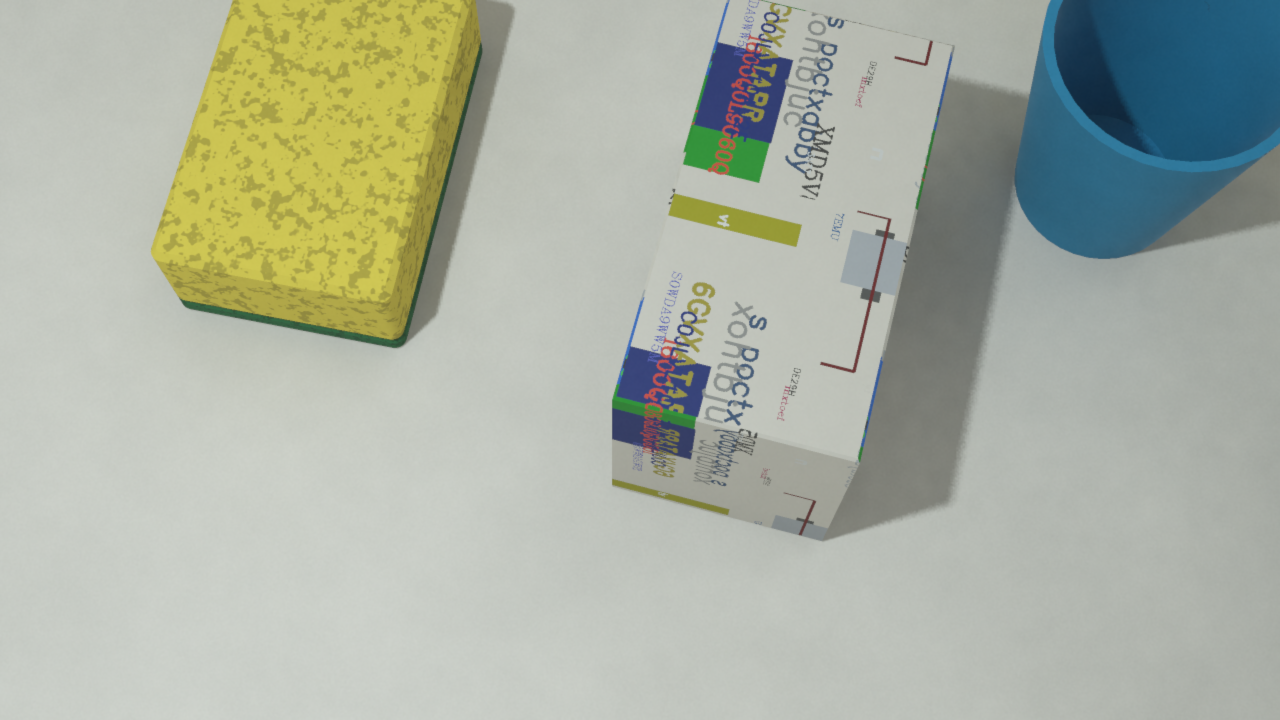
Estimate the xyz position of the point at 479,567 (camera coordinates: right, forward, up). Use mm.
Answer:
(-45, 466, -59)

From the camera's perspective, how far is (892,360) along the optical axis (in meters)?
0.49

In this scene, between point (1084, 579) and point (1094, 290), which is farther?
point (1094, 290)

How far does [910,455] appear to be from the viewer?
479mm

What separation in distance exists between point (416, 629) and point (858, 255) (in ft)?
0.53

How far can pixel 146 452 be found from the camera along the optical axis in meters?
0.48

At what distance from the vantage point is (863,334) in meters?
0.41

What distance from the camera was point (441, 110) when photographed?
476 millimetres

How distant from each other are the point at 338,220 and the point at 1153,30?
24.0 centimetres

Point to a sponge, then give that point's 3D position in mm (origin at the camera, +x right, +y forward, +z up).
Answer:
(321, 163), at (-90, 467, 56)

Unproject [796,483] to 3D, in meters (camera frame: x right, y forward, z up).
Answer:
(0.040, 0.426, -0.032)

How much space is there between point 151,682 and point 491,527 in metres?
0.10

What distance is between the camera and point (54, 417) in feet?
1.57

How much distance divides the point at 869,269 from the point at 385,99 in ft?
0.50

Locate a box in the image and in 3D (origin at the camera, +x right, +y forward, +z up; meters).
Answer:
(778,268), at (0.035, 0.414, 0.023)

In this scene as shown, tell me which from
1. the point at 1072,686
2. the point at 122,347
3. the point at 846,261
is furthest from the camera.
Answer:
the point at 122,347

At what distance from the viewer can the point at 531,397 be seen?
484mm

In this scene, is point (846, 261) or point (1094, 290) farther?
point (1094, 290)

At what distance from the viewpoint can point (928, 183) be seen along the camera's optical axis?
1.674 ft
